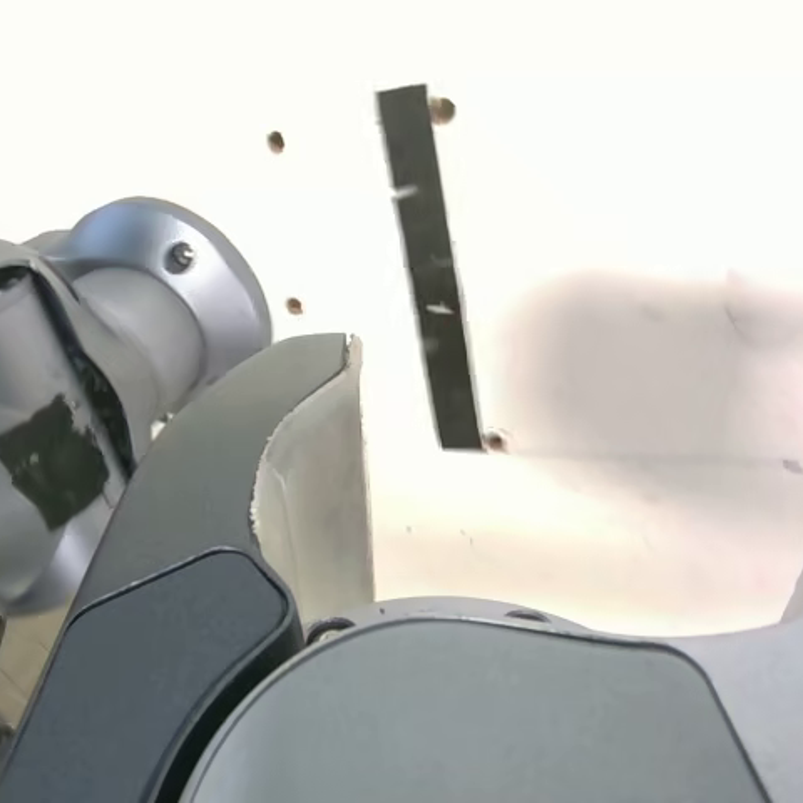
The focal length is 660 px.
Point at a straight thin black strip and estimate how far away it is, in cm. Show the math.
Position in the image: (427, 270)
Edge pixels: (399, 87), (462, 450)
Span in the image = sqrt((462 - 399)^2 + (450 - 87)^2) = 368 px
True span: about 15.0 cm
Distance from the camera = focal length * true span / span in the image = 660 * 15.0 / 368 = 26.9 cm
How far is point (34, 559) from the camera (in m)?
0.221
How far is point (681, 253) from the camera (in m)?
0.217
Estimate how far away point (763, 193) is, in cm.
19.9
